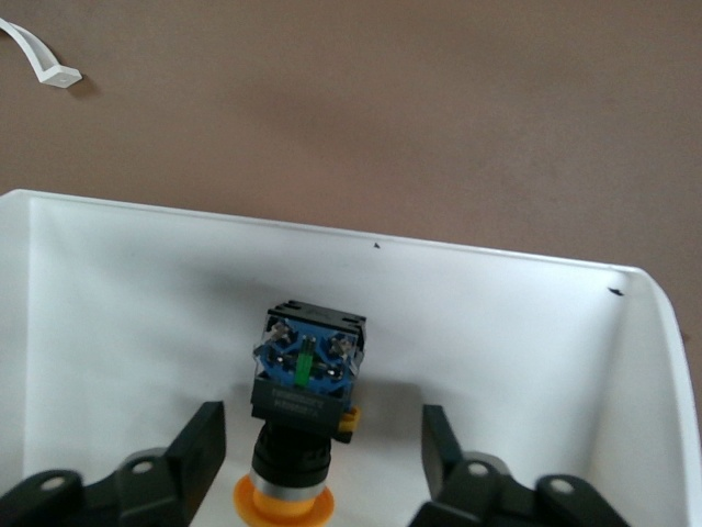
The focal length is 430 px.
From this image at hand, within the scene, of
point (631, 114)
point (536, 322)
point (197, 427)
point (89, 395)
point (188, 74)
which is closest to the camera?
point (197, 427)

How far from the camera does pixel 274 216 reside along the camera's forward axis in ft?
1.241

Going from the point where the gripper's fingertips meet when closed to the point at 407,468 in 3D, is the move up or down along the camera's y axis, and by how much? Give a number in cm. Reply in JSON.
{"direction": "down", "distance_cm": 2.6}

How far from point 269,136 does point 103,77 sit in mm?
167

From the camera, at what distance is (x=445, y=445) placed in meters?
0.123

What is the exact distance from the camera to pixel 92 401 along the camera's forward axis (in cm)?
20.0

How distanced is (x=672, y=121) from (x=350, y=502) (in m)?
0.365

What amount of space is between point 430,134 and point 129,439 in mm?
301

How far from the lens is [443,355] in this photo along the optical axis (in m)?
0.173

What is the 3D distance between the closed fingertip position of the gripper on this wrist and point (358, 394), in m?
0.020

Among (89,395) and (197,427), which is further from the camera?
(89,395)

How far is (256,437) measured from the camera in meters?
0.189

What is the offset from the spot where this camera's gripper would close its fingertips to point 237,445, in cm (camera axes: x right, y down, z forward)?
(-4.2, 2.1, 2.6)

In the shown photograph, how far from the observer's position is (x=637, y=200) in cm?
34.3

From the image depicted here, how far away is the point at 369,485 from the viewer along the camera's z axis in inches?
7.18

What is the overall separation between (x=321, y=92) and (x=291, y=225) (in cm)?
23.0

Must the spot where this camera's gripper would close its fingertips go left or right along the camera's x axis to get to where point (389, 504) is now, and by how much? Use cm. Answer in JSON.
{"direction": "right", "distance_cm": 2.6}

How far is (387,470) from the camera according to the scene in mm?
181

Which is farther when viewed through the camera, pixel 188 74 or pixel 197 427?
pixel 188 74

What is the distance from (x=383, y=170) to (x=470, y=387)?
0.765 feet

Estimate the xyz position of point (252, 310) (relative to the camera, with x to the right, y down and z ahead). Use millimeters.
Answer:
(-43, 19, 183)

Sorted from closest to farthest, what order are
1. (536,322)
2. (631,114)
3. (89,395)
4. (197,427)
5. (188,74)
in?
(197,427)
(536,322)
(89,395)
(631,114)
(188,74)

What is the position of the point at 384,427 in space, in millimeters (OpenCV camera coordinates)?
(13, 69, 179)

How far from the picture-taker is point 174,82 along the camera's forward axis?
14.89 inches

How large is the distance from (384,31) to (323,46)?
0.053 m

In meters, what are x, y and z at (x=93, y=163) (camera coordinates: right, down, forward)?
(-0.245, -0.096, 0.396)

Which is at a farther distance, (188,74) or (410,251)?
(188,74)
